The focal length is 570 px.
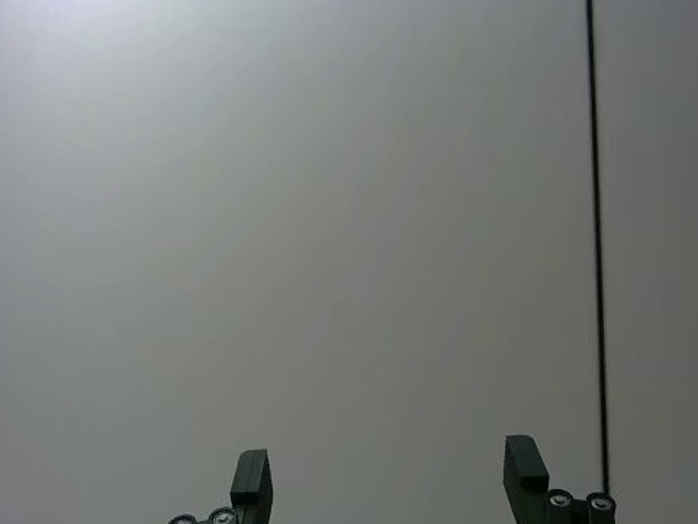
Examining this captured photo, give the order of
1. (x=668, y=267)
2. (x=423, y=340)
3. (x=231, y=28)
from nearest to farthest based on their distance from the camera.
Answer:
(x=668, y=267), (x=423, y=340), (x=231, y=28)

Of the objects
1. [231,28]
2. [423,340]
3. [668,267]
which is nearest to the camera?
[668,267]

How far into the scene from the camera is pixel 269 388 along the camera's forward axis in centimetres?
46.4

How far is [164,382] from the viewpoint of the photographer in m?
0.498

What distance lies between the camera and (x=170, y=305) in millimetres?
497

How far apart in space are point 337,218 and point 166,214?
0.156m

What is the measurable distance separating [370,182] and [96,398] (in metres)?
0.316

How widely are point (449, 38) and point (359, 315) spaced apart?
21.1cm

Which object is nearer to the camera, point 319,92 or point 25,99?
point 319,92

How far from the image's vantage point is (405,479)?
39.8cm

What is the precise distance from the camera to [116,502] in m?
0.512

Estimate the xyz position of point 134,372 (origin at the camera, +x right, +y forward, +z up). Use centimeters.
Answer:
(-18.9, 50.6, -9.7)

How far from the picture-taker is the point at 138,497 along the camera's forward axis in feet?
1.662

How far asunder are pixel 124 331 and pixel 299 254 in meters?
0.179

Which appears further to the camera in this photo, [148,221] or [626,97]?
[148,221]

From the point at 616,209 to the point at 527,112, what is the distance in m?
0.088

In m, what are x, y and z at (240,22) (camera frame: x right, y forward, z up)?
(-0.090, 0.487, 0.198)

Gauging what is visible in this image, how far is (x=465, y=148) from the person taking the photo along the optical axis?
399mm

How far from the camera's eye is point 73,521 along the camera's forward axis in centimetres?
52.9

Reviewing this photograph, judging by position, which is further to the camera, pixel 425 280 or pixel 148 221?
pixel 148 221

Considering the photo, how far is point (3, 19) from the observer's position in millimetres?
546

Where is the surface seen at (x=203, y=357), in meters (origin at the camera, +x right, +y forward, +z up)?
(-0.123, 0.489, -0.082)

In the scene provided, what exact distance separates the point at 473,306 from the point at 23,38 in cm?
47.5
